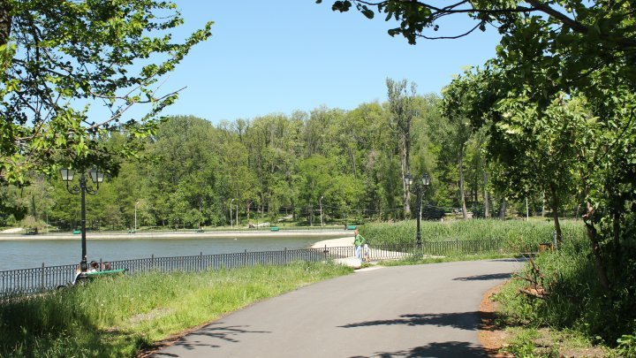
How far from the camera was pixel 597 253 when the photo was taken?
9.27 metres

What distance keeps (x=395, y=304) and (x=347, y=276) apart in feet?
24.7

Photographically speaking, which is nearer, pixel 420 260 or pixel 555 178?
pixel 555 178

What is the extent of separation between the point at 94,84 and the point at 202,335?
5.46 metres

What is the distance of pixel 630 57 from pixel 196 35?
28.2 feet

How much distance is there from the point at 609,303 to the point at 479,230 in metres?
29.0

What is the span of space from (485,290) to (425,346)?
759 cm

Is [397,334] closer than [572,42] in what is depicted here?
No

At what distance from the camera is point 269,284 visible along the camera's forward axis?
681 inches

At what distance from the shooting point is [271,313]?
12641 millimetres

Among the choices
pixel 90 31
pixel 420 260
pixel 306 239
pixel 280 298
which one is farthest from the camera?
pixel 306 239

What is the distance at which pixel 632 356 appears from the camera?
22.5 feet

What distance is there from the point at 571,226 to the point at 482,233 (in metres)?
5.62

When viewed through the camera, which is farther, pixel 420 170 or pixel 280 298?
pixel 420 170

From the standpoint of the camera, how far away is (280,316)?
39.8 feet

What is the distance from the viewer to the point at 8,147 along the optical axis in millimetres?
7387

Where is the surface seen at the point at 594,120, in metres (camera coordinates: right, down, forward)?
(5.91, -1.25, 12.16)

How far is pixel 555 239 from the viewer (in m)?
22.7

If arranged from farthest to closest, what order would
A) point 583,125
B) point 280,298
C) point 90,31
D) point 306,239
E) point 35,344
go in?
1. point 306,239
2. point 280,298
3. point 583,125
4. point 90,31
5. point 35,344

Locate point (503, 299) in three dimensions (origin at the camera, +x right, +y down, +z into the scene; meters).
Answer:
(4.26, 2.76, 13.06)

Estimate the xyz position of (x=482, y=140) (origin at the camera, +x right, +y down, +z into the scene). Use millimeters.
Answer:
(18535, -4373, 63906)

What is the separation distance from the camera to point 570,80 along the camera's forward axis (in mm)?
5852

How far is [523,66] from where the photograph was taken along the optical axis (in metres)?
5.27
